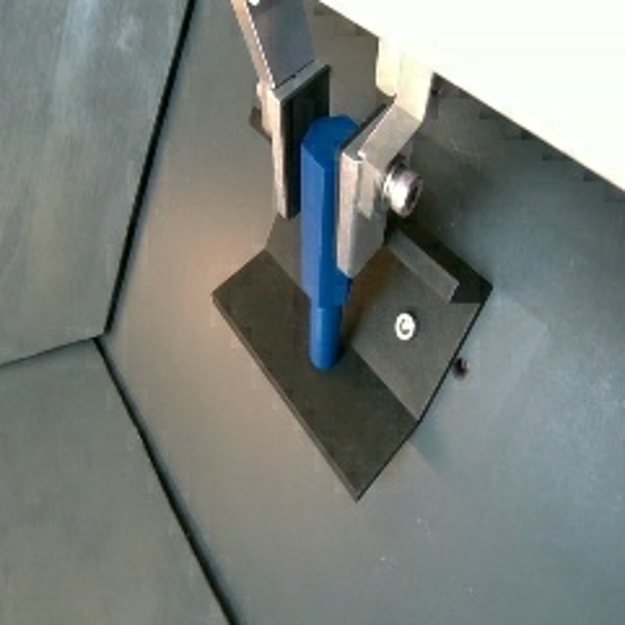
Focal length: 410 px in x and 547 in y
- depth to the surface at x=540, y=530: 17 centimetres
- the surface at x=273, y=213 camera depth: 25 centimetres
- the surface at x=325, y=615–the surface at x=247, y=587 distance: 6 centimetres
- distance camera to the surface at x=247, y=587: 27 centimetres
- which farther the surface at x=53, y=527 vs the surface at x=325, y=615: the surface at x=53, y=527
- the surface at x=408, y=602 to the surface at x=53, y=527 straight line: 28 centimetres
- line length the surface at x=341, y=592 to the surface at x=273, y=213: 17 centimetres
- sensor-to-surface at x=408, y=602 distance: 20 centimetres
